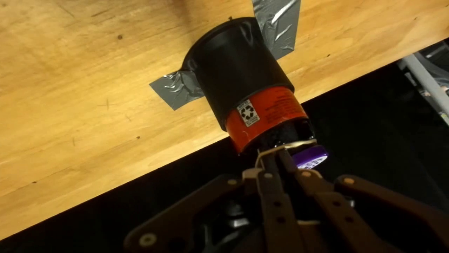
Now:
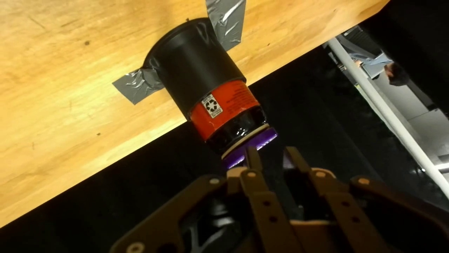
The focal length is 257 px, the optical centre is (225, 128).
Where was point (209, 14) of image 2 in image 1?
[256, 13]
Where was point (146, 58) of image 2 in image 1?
[185, 59]
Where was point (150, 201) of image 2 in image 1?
hidden
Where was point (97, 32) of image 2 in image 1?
[130, 25]
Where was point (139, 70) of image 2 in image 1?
[178, 72]
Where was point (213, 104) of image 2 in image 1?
[249, 110]
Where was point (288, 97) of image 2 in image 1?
[351, 120]
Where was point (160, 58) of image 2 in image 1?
[199, 59]
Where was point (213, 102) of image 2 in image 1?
[250, 108]
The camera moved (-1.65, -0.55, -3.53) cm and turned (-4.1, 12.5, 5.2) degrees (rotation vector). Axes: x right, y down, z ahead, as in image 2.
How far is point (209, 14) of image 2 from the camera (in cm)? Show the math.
Same point in image 1: (256, 13)
Lens distortion: small
Without the rotation = (256, 13) rotated by (4.1, -12.5, -5.2) degrees = (188, -10)
Disparity in y = -10 - 14 = -24 px
Pixels from centre = -10 - 128 = -138 px
Depth = (focal length * move down - pixels from centre * move ahead) / disparity = (257 * (-0.55) - (-138) * (-3.53)) / (-24) = (-141.35 - 487.14) / (-24) = -628.49 / (-24) = 26.2 cm
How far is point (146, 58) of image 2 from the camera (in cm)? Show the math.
Same point in image 1: (185, 59)
Lens distortion: small
Without the rotation = (185, 59) rotated by (4.1, -12.5, -5.2) degrees = (115, 41)
Disparity in x = 115 - 146 = -31 px
Pixels from centre = 115 - 225 = -110 px
Depth = (focal length * move right - pixels from centre * move ahead) / disparity = (257 * (-1.65) - (-110) * (-3.53)) / (-31) = (-424.05 - 388.3) / (-31) = -812.35 / (-31) = 26.2 cm
